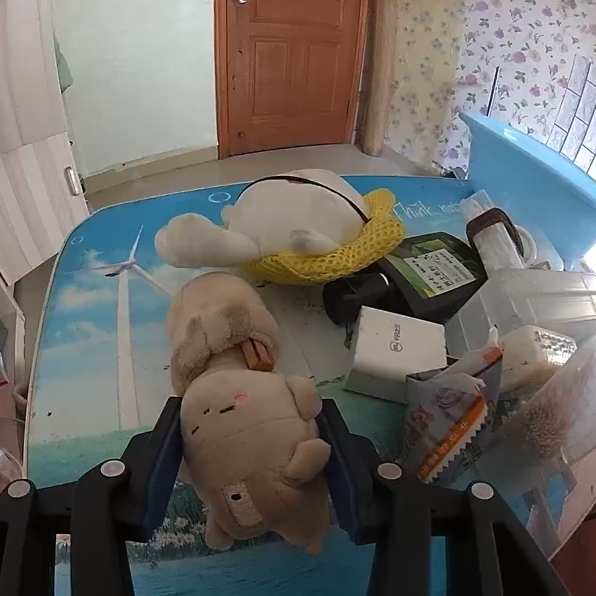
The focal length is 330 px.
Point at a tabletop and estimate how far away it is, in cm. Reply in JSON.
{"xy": [87, 338], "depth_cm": 17.1}
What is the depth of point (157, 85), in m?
1.140
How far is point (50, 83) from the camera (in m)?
0.473
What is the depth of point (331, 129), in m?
1.674
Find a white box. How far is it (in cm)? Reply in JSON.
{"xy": [397, 354], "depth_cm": 13.2}
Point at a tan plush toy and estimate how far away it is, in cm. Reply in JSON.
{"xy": [247, 434], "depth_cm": 8.9}
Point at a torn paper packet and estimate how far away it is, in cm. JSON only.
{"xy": [456, 418], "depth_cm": 9.5}
